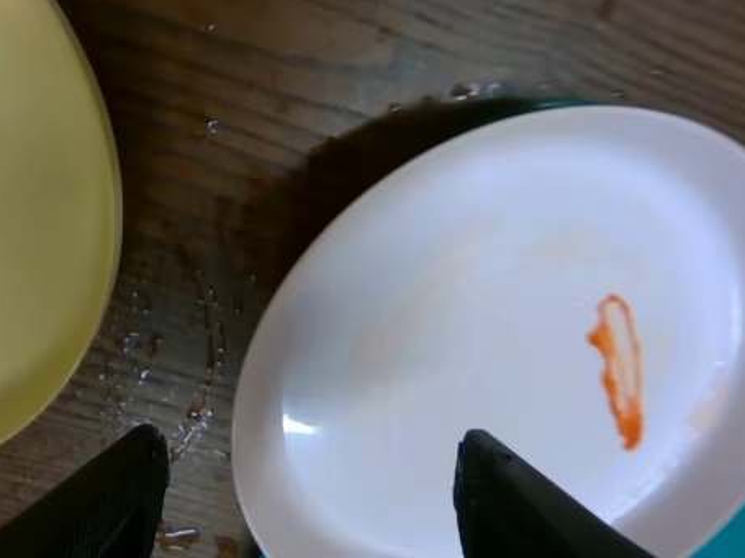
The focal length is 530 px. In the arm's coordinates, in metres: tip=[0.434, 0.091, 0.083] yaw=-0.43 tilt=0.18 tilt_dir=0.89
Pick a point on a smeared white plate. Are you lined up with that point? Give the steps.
Smeared white plate: pixel (506, 297)
Going straight down, the gripper lands at: (299, 322)
Offset right in the image ≈ 0.067 m
Offset up in the image ≈ 0.003 m
Image right, in the arm's axes = (cos(yaw), sin(yaw)) = (cos(-0.43), sin(-0.43)) = (0.909, -0.417)
Image up, in the arm's axes = (-sin(yaw), cos(yaw)) = (0.417, 0.909)
Move = offset right × image right + offset up × image up = 0.067 × (0.909, -0.417) + 0.003 × (0.417, 0.909) = (0.062, -0.025) m
Target = tip + move = (0.434, 0.091) + (0.062, -0.025) = (0.496, 0.066) m
Distance to move = √(0.062² + (-0.025)²) = 0.067 m
Lined up (within 0.02 m)? 0.067 ≥ 0.02, so no
